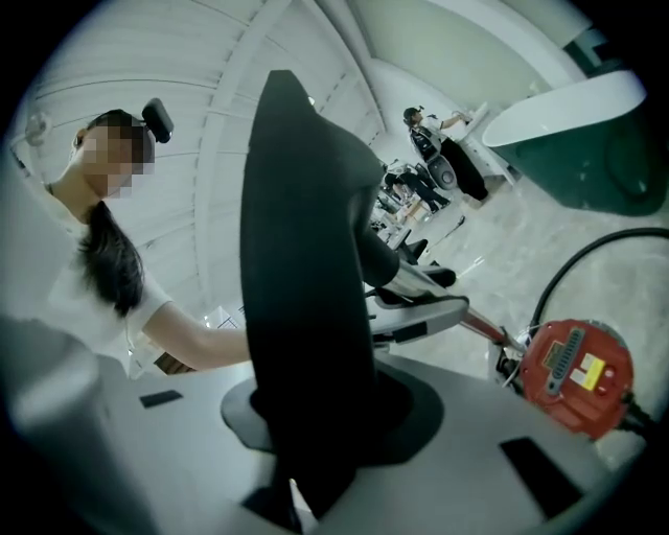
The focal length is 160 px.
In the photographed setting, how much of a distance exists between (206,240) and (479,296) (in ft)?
10.977

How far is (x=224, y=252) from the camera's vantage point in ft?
9.189

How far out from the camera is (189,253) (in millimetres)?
2043

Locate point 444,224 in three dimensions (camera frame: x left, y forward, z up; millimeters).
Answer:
(-1714, 2131, 704)

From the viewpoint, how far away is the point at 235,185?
201.2 cm

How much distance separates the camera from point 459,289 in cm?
106.7

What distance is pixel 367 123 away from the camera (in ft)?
11.367

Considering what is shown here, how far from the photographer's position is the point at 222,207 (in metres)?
2.086

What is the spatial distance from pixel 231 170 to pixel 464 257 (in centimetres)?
300.8

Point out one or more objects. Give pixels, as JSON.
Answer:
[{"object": "wide black nozzle", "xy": [303, 312]}]

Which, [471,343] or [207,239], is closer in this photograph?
[471,343]

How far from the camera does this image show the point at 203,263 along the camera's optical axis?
2438 mm

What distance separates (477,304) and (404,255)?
26.78 inches

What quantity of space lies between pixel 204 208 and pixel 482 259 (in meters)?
3.127

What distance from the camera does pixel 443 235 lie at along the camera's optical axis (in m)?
1.918

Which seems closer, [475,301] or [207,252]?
[475,301]

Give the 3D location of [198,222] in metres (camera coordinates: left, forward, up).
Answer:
(1.974, 1.791, 0.676)
